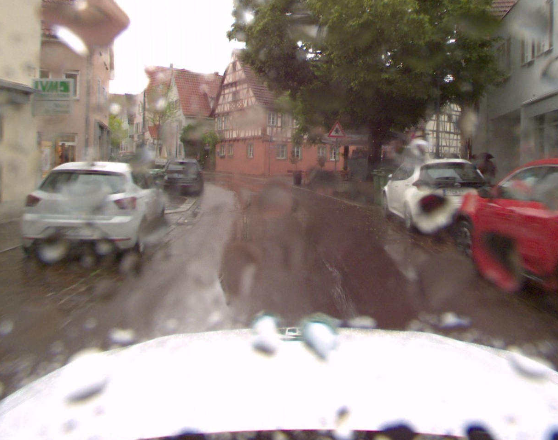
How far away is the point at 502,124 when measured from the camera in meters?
17.8

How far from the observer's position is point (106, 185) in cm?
670

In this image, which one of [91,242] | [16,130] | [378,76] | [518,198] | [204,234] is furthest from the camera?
[378,76]

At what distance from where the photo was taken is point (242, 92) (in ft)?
122

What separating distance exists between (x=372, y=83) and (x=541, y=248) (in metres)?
11.0

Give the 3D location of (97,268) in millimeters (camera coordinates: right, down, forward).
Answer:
(-2496, 630, 6408)

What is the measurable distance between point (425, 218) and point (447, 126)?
44279 mm

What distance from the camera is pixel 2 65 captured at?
9.31 meters

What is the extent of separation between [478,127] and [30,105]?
55.6ft

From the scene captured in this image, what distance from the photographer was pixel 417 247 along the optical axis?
868 cm

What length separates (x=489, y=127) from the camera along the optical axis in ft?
60.4

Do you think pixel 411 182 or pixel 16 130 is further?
pixel 16 130

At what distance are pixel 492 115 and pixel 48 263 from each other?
17.1 m

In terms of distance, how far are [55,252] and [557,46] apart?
12.7 metres

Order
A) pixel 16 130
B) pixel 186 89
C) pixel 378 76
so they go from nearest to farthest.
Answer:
pixel 16 130 → pixel 378 76 → pixel 186 89

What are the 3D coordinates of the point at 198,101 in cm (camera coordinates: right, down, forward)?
(-918, -1347, 4990)

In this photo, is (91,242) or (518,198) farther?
(91,242)

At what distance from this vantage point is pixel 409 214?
29.5ft

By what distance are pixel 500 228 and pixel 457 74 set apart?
10712mm

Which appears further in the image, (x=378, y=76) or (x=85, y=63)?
(x=85, y=63)

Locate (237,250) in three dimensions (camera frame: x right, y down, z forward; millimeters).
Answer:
(-672, 469, 7538)

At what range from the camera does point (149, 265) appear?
21.5 ft

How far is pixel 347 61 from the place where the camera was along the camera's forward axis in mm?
12200
